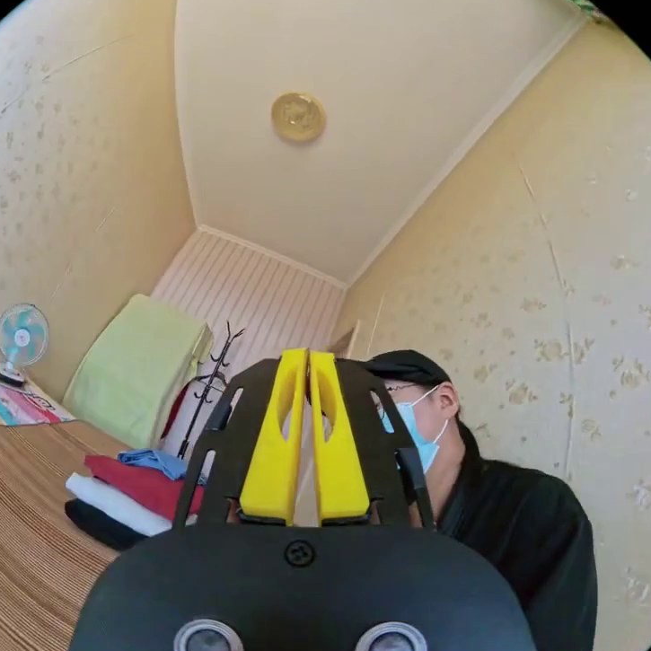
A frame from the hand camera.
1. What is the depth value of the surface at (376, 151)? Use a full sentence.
The distance between the lens and the surface at (376, 151) is 171.0 cm.
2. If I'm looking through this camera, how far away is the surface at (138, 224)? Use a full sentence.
The depth of the surface at (138, 224) is 196.1 cm.
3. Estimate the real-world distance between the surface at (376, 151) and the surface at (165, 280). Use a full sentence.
As the crow flies, the surface at (376, 151) to the surface at (165, 280) is 271.6 cm.
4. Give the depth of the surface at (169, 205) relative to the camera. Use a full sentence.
The z-distance from the camera to the surface at (169, 205) is 233.0 cm.
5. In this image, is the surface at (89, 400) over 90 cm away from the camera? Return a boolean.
true
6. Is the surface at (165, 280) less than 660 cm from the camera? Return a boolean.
true
